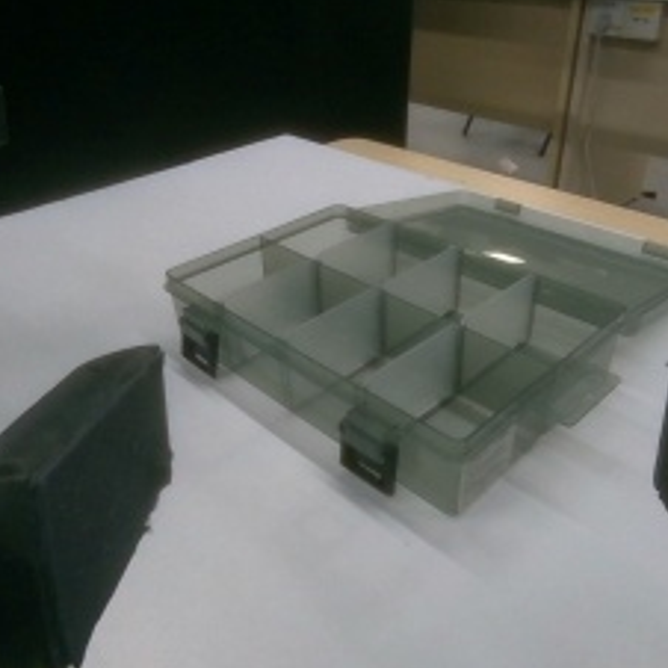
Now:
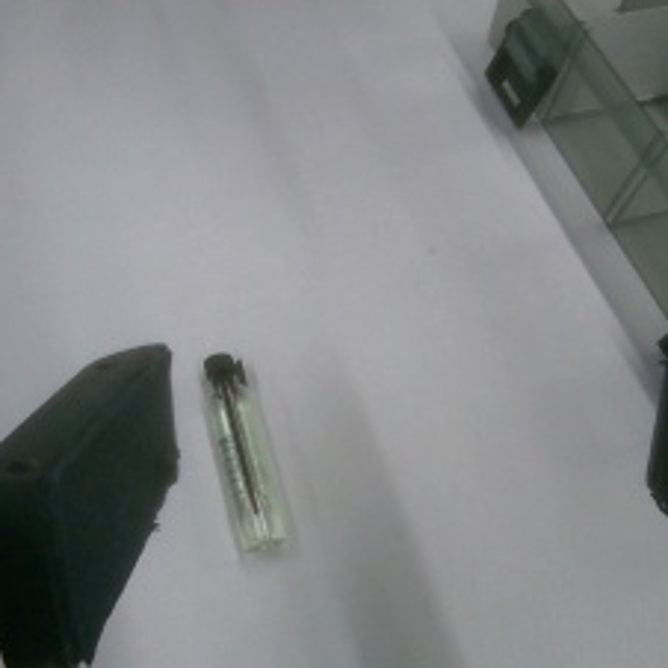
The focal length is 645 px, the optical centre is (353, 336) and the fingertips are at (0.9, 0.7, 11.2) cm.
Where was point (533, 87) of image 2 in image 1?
[207, 348]
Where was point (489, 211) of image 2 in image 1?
[207, 433]
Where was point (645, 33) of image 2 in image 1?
[267, 295]
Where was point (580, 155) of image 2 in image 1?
[263, 379]
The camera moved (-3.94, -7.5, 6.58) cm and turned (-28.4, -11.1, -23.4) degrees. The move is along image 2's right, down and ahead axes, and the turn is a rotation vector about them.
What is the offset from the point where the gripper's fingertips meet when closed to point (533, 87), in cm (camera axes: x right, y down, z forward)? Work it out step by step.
In image 1: (207, 348)
Lens distortion: small
With the camera's turn undone = (207, 348) rotated by (28.4, 11.1, 23.4) degrees = (401, -28)
Shift in x = 401 − 533 = -132 px
Pixels from centre = 401 − 353 = 48 px
Depth = (focal length × move right − pixels from centre × move ahead) / shift = (645 × (-3.94) − 48 × 6.58) / (-132) = (-2541.3 − 315.84) / (-132) = -2857.14 / (-132) = 21.6 cm
Right of the camera = (x − centre x) × depth / focal length = (533 − 353) × 21.6 / 645 = 6.0 cm
Down from the camera = (y − centre y) × depth / focal length = (87 − 336) × 21.6 / 645 = -8.3 cm
From the fingertips = (right, down, depth) − fingertips = (6.0, -8.3, 21.6) − (0.9, 0.7, 11.2) = (5.1, -9.0, 10.4) cm
Between the fingers? no
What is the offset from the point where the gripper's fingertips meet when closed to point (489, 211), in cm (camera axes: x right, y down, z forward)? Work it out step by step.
In image 1: (207, 433)
Lens distortion: small
With the camera's turn undone = (207, 433) rotated by (28.4, 11.1, 23.4) degrees = (368, 69)
Shift in y = 69 − 211 = -142 px
Pixels from centre = 69 − 336 = -267 px
Depth = (focal length × move down − pixels from centre × move ahead) / shift = (645 × (-7.5) − (-267) × 6.58) / (-142) = (-4837.5 − (-1756.86)) / (-142) = -3080.64 / (-142) = 21.7 cm
Right of the camera = (x − centre x) × depth / focal length = (489 − 353) × 21.7 / 645 = 4.6 cm
Down from the camera = (y − centre y) × depth / focal length = (211 − 336) × 21.7 / 645 = -4.2 cm
From the fingertips = (right, down, depth) − fingertips = (4.6, -4.2, 21.7) − (0.9, 0.7, 11.2) = (3.7, -4.9, 10.5) cm
Between the fingers? no
